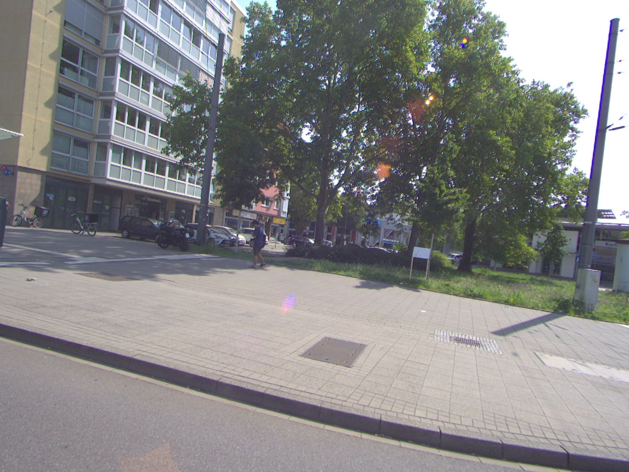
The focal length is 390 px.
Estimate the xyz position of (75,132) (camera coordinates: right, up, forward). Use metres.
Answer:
(-15.01, 6.25, 24.84)

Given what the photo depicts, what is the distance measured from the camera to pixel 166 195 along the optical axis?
3086 centimetres

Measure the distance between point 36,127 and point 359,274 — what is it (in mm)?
20673

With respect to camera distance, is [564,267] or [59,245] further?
[564,267]

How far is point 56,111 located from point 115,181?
4988 millimetres

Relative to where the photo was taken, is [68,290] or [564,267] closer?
[68,290]

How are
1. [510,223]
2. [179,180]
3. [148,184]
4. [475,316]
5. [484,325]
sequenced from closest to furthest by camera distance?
[484,325] < [475,316] < [148,184] < [179,180] < [510,223]

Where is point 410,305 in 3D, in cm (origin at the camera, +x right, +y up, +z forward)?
(250, -174, 1004)

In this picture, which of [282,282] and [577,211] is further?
[577,211]

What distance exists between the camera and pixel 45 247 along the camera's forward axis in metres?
13.4

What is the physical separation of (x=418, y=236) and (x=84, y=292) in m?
33.6

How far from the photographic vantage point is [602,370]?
20.1 ft

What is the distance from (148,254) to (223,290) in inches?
260

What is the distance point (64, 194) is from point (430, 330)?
25.4 m

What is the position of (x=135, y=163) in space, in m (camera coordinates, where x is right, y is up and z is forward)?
(-12.71, 4.92, 27.94)

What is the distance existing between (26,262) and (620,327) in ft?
52.6

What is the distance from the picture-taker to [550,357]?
21.5 feet

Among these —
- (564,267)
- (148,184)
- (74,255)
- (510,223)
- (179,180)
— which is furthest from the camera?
(564,267)

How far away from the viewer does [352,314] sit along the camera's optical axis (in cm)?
811

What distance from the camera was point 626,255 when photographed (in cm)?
2972

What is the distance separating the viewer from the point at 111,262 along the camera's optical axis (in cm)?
1153

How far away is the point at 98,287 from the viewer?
7.59 metres

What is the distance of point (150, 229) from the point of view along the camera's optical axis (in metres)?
24.3
